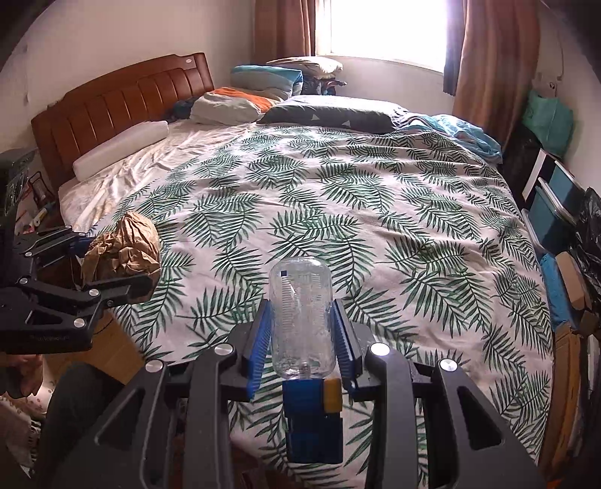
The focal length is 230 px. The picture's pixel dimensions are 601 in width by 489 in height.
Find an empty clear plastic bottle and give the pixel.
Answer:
[303,331]

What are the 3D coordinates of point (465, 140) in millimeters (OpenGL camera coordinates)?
(677, 439, -669)

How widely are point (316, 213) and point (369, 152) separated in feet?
1.154

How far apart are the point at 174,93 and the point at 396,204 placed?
1.765m

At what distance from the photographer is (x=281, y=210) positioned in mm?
443

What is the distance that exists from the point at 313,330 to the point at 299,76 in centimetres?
152.7

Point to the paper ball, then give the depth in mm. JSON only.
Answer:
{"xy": [121, 249], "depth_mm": 127}

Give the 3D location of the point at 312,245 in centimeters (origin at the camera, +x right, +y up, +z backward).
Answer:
(2.4, 0.8, -36.3)

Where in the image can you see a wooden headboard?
(116,97)

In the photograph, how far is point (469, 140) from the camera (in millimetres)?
666

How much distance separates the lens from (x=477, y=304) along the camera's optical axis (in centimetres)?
26.3

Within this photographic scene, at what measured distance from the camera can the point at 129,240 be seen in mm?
132

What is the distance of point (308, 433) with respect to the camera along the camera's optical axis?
0.234 ft

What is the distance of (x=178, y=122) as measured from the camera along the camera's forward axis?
4.063 ft

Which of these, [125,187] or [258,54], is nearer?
[125,187]

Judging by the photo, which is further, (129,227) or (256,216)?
(256,216)

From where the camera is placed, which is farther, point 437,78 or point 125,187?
point 437,78

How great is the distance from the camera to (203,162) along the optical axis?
0.669 metres

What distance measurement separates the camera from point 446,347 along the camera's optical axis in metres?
0.226

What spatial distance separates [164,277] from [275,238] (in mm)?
197
